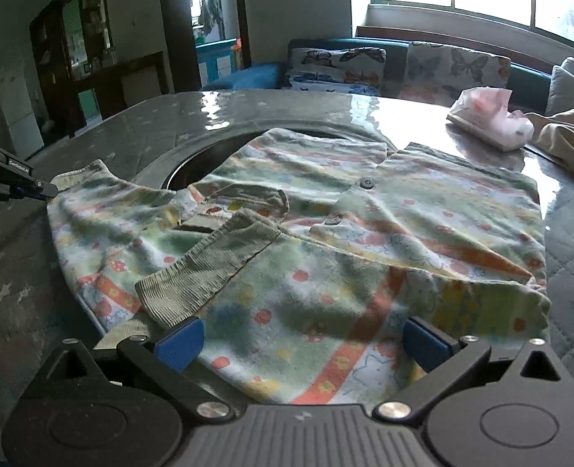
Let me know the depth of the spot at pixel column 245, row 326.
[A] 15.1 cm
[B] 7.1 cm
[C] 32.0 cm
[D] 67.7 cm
A
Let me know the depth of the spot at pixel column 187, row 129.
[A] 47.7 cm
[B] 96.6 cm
A
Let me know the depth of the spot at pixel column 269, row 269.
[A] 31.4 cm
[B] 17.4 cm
B
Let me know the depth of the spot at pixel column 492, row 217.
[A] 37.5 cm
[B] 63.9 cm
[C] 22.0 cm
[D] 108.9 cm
C
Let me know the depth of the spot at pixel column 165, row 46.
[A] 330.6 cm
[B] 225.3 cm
B
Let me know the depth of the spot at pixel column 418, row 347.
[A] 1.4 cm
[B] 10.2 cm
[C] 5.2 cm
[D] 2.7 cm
B
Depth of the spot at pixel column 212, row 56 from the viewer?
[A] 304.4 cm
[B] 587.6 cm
A
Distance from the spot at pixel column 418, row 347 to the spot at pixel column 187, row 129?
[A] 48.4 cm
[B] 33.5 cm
A
